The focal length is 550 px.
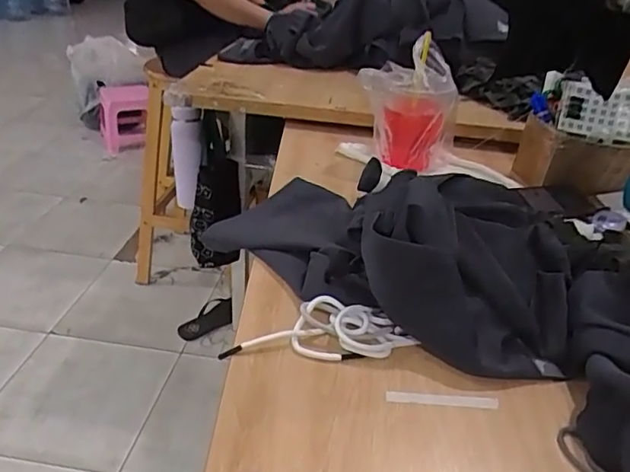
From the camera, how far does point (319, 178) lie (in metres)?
0.89

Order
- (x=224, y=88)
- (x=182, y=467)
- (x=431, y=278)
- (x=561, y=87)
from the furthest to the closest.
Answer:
(x=182, y=467), (x=224, y=88), (x=561, y=87), (x=431, y=278)

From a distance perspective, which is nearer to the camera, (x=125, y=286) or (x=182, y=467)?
(x=182, y=467)

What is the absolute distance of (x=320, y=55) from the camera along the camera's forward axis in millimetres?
1255

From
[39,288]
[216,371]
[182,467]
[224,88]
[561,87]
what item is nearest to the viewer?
[561,87]

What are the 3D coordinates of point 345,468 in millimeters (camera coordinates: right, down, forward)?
(23, 177, 418)

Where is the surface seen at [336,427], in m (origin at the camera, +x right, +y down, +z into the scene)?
(0.018, 0.157, 0.449)

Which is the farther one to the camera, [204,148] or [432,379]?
[204,148]

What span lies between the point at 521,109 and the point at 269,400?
780 mm

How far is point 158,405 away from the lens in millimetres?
1446

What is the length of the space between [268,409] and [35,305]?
5.020 feet

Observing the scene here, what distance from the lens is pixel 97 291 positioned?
1804 millimetres

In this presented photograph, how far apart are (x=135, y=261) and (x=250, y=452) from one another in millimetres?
1629

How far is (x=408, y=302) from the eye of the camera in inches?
20.54

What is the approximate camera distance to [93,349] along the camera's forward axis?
1586 mm

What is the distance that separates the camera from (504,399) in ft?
1.62

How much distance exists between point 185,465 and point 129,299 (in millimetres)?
693

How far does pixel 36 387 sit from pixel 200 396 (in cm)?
42.8

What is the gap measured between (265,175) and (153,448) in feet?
2.36

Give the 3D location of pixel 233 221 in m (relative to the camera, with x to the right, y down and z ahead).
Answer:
(-0.105, -0.019, 0.704)

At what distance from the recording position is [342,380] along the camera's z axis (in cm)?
50.3

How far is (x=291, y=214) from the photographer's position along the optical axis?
0.74 m

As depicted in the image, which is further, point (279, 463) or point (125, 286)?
point (125, 286)
